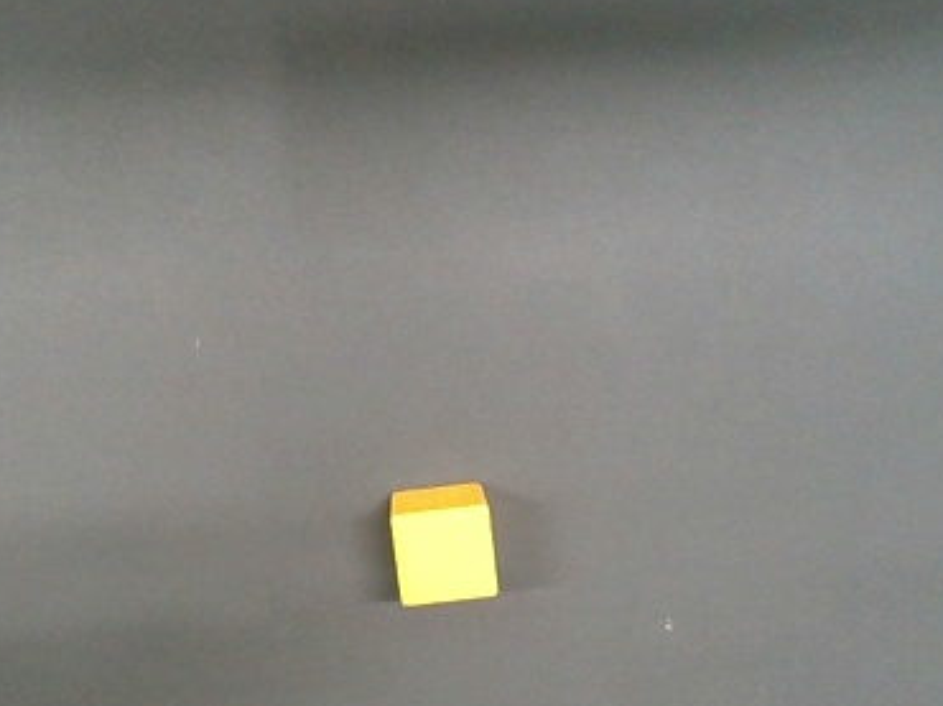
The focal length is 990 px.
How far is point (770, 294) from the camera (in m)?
0.532
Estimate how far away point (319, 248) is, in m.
0.531
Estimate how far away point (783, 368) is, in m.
0.538
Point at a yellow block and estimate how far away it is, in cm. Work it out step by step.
Location: (437, 521)
Edges: (436, 489), (450, 600)
Span in the image = sqrt((450 - 436)^2 + (600 - 489)^2) = 112 px
Actual span: about 5.9 cm
Depth = focal length * actual span / span in the image = 990 * 5.9 / 112 = 52.2 cm
